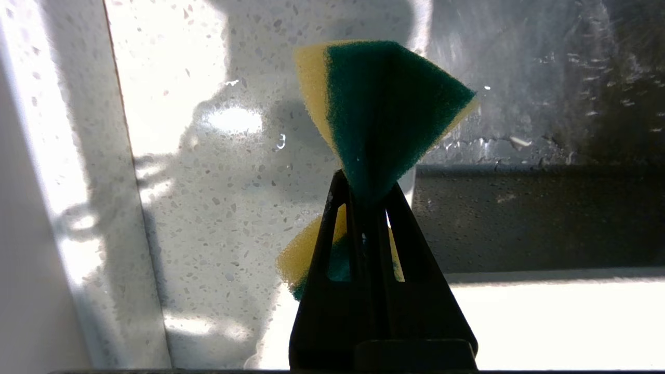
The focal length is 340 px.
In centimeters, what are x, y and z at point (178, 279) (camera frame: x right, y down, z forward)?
(-9.3, 5.4, 20.4)

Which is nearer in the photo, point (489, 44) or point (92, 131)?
point (92, 131)

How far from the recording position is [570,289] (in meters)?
0.227

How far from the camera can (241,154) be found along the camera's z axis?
180 millimetres

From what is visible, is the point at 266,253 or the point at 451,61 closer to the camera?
the point at 266,253

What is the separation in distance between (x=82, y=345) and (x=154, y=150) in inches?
3.89

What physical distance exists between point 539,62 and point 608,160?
0.167m

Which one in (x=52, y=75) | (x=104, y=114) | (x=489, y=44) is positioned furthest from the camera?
(x=489, y=44)

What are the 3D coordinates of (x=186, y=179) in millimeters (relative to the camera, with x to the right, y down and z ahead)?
(-79, -6, 183)

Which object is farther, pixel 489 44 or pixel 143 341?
pixel 489 44

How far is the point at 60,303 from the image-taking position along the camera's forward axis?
144mm

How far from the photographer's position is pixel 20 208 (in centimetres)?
12.4

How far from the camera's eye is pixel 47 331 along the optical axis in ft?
0.450

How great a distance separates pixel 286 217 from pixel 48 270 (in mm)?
108

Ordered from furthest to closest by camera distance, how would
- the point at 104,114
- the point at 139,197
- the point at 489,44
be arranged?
1. the point at 489,44
2. the point at 139,197
3. the point at 104,114

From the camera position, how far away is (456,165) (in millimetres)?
418

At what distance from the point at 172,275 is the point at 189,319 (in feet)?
0.110

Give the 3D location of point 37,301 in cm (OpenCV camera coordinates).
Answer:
(-11.6, 4.4, 13.3)

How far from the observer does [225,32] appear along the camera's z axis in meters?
0.160

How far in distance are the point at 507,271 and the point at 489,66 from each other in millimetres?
257

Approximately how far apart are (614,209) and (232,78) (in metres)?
0.381

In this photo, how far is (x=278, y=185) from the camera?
7.40 inches

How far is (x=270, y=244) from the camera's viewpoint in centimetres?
20.0
